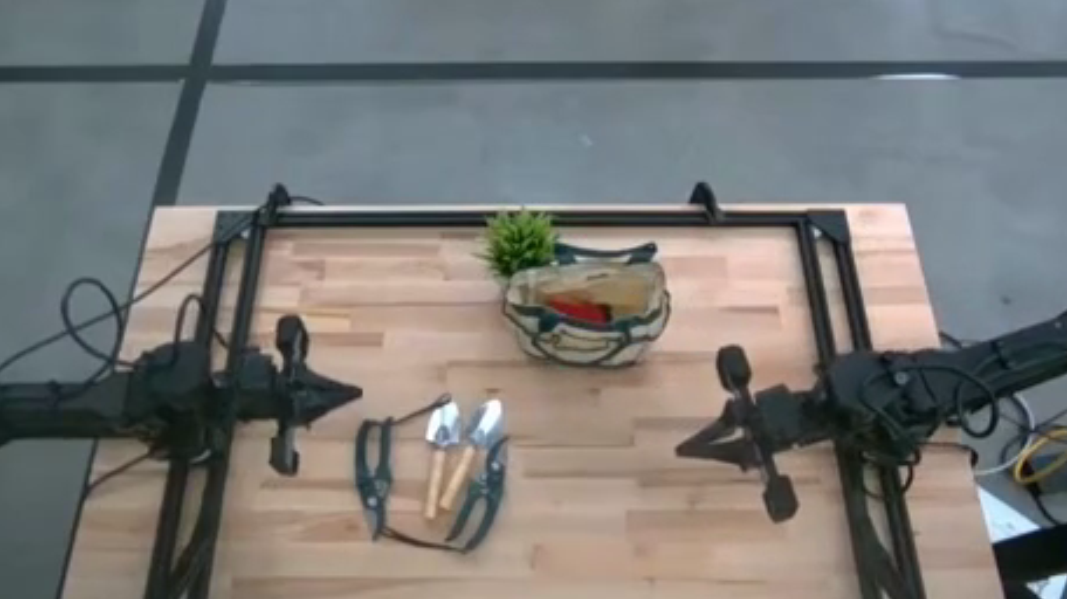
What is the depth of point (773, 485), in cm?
75.1
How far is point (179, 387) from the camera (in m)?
0.776
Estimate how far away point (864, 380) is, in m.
0.705
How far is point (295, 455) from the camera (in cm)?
88.3
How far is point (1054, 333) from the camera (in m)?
0.751
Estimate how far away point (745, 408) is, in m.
0.795
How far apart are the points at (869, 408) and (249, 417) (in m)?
0.663
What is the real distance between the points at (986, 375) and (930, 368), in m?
0.053
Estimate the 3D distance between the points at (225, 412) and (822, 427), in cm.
65.7
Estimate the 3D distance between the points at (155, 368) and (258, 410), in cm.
11.7
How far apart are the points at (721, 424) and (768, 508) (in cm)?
10.2
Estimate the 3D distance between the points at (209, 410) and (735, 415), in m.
0.587
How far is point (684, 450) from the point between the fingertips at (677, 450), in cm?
0.9
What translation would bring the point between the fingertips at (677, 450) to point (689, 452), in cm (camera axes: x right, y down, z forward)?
1.0, 0.1, -1.0
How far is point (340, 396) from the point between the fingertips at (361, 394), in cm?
2.5
